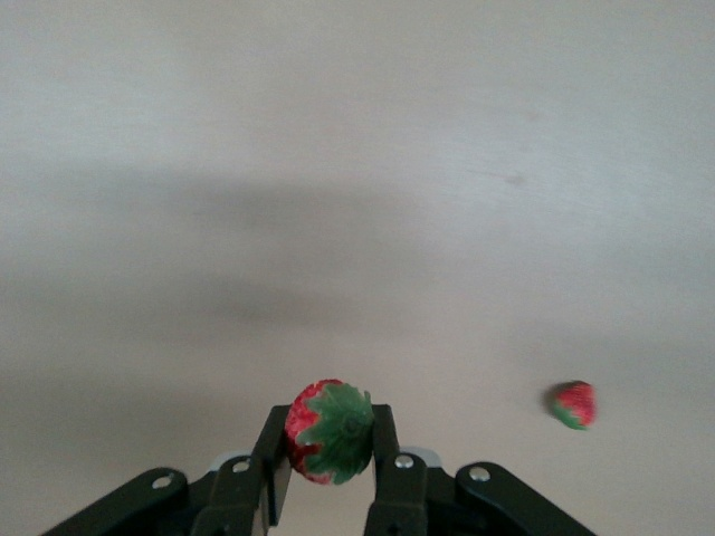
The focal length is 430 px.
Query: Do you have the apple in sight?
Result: Nope
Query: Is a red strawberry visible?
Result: Yep
